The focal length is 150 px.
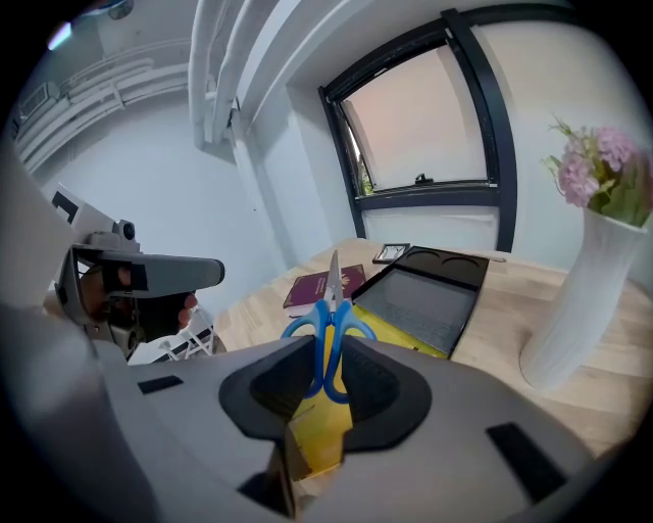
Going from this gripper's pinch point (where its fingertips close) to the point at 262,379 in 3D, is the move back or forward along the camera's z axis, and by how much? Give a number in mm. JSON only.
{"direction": "back", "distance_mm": 54}

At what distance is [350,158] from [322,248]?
2.225ft

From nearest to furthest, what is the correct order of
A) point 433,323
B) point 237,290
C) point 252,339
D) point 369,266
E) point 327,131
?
point 433,323 < point 252,339 < point 369,266 < point 327,131 < point 237,290

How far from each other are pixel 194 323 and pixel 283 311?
167.0cm

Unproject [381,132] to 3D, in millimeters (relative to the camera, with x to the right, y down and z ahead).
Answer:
(346, -852, 823)

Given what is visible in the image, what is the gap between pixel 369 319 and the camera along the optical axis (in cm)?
32.0

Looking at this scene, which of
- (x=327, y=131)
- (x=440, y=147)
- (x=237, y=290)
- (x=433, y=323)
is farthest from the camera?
(x=237, y=290)

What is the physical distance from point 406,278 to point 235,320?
20.99 inches

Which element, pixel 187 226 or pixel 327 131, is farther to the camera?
pixel 187 226

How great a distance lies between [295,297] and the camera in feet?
1.339

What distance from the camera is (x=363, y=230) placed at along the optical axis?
3.865 ft

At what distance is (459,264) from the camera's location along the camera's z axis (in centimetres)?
27.8

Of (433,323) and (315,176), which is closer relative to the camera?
(433,323)

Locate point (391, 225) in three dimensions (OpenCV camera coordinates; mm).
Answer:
(432, -244, 1013)

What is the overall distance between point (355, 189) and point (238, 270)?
1474 mm

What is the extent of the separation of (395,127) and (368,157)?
11.83 inches

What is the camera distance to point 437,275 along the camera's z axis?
276 mm

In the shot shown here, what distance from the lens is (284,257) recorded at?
1588 millimetres

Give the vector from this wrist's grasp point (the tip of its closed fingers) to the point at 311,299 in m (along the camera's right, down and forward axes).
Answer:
(-0.037, 0.047, 0.275)

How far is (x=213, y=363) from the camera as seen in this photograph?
0.051 metres

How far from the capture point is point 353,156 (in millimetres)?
978

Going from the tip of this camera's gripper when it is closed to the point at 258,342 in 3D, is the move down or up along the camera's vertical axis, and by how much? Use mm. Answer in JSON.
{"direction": "down", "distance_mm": 156}

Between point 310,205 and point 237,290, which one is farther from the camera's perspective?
point 237,290

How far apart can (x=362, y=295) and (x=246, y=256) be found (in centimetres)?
166.1

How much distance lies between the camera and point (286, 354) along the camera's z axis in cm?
7.2

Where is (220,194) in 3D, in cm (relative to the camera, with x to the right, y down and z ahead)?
(-114.6, -69.8, 136.7)

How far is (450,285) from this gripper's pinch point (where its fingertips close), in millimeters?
281
